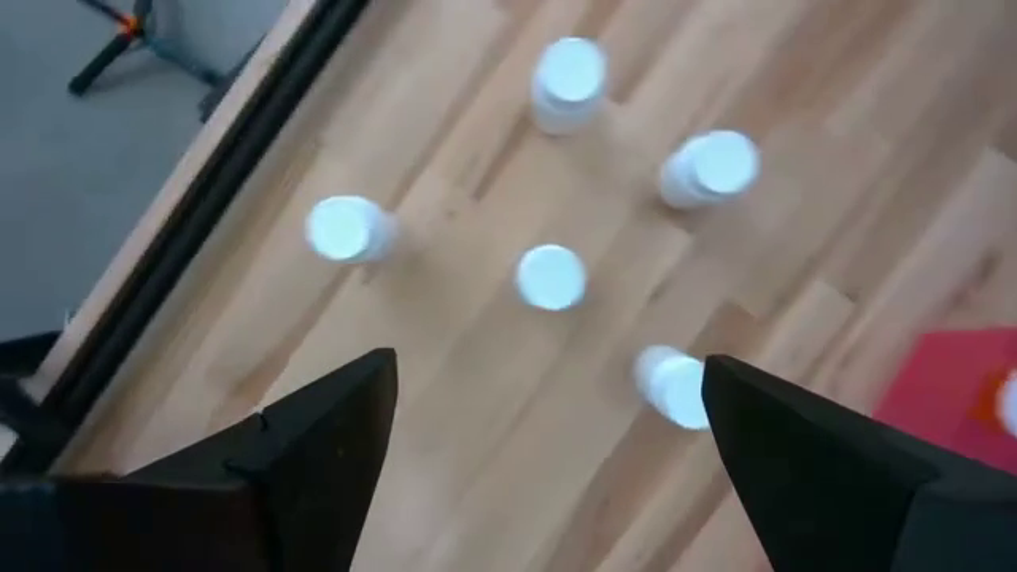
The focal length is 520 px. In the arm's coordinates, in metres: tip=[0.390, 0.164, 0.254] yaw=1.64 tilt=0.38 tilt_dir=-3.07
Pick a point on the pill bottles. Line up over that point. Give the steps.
Pill bottles: at (550, 277)
Spot straight below the gripper: (529, 328)
Error right in the image ≈ 0.010 m
Error up in the image ≈ 0.032 m
Image right, in the arm's axes = (cos(yaw), sin(yaw)) = (cos(1.64), sin(1.64)) = (-0.069, 0.998)
Image up, in the arm's axes = (-sin(yaw), cos(yaw)) = (-0.998, -0.069)
Move = error right · image right + error up · image up = 0.010 · (-0.069, 0.998) + 0.032 · (-0.998, -0.069) = (-0.033, 0.008) m
Target = tip + move = (0.390, 0.164) + (-0.033, 0.008) = (0.357, 0.172) m
Length of the move = √((-0.033)² + 0.008²) = 0.034 m
Lined up before the move (within 0.02 m)? 0.034 ≥ 0.02, so no
